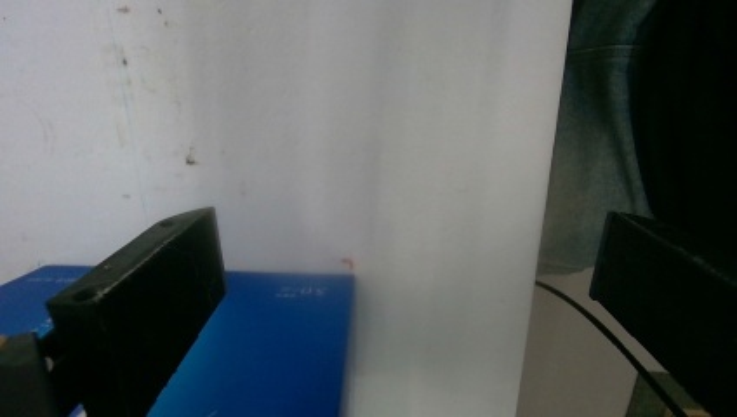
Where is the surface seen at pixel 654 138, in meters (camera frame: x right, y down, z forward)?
(0.254, -0.063, 0.333)

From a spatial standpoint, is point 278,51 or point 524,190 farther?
point 524,190

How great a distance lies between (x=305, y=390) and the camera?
17.8cm

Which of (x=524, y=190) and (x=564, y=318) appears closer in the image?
(x=524, y=190)

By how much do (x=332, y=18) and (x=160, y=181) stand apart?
0.168 m

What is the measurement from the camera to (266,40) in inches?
9.73

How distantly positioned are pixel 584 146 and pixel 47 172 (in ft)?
1.508

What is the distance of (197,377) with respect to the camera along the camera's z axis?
0.185 metres

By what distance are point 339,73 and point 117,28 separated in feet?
0.487

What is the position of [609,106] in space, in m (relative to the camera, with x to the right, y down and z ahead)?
(0.227, -0.097, 0.354)

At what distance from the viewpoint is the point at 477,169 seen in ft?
0.886

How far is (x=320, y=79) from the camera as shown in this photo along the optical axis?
253 millimetres

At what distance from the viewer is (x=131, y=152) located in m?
0.268

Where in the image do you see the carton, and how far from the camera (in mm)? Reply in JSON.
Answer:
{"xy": [263, 348], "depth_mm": 207}

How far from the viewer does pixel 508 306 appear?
0.987 feet

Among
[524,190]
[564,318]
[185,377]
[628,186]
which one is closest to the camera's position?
[185,377]

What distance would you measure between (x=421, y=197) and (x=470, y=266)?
0.223ft

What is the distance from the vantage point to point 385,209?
0.278 meters
